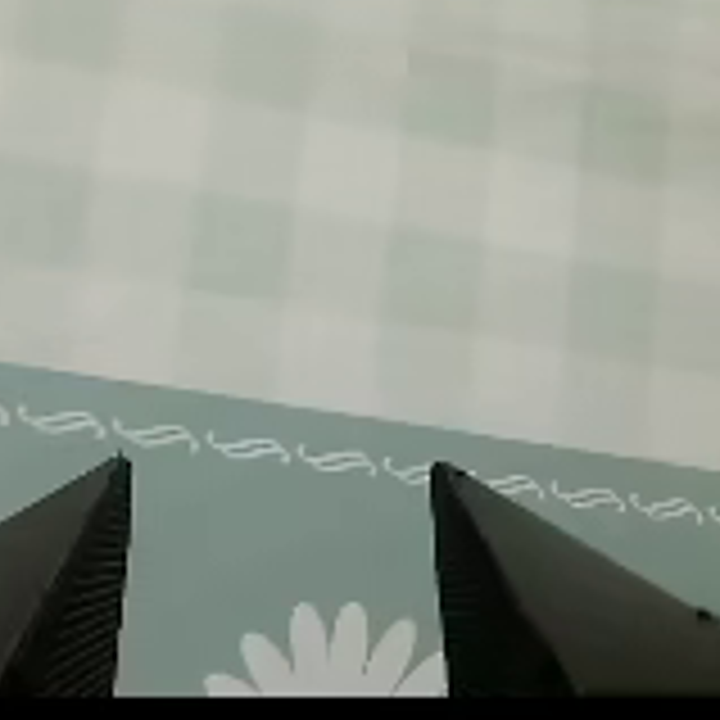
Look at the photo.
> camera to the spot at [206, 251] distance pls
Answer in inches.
approximately 16.2 inches
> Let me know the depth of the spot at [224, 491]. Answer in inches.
approximately 15.9 inches
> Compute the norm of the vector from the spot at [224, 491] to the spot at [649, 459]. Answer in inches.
approximately 6.8 inches
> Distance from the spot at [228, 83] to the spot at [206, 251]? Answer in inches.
approximately 2.7 inches
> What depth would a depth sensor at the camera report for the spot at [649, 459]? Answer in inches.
approximately 17.7 inches
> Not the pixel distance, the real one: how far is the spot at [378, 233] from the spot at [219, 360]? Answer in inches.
approximately 3.2 inches
